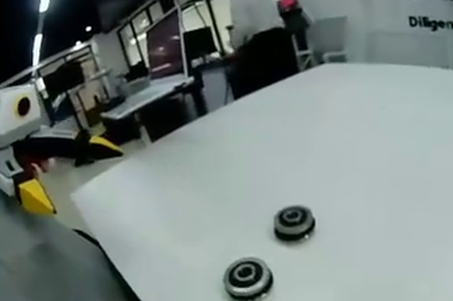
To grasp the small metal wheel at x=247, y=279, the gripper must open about 4.1 centimetres.
